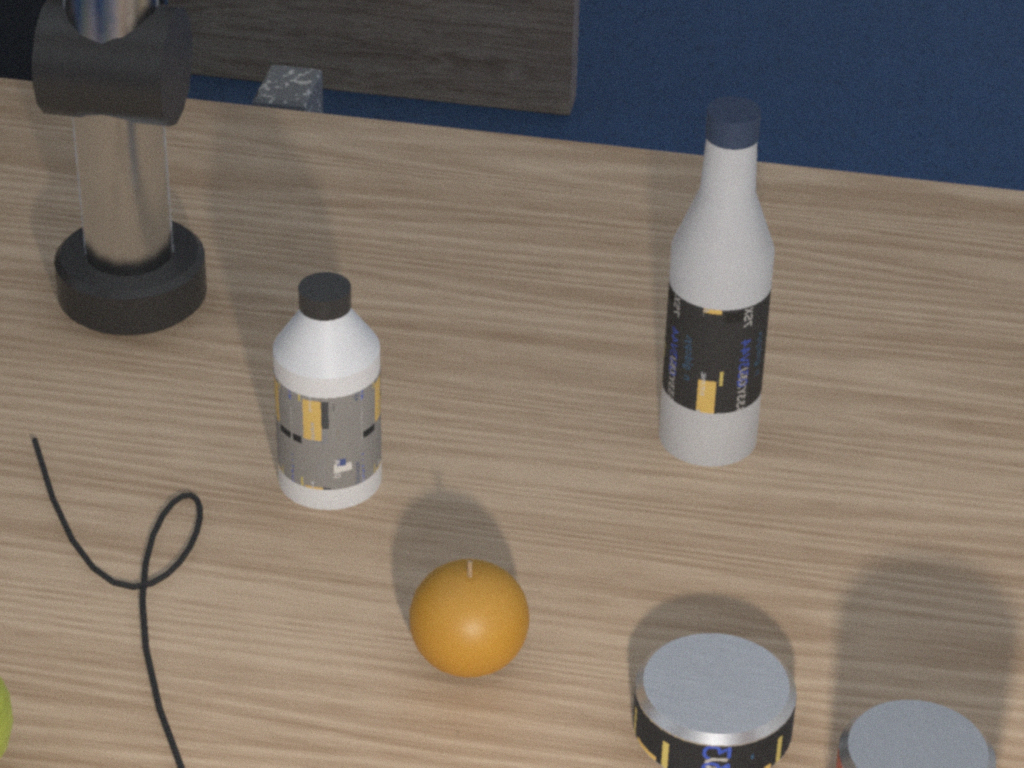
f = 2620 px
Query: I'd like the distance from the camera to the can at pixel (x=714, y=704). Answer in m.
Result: 1.36 m.
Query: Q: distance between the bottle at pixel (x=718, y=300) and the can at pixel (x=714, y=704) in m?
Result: 0.26 m.
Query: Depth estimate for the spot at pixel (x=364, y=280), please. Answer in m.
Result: 1.73 m.
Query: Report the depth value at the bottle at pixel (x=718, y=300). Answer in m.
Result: 1.51 m.
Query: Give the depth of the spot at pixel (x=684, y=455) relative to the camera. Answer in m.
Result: 1.58 m.
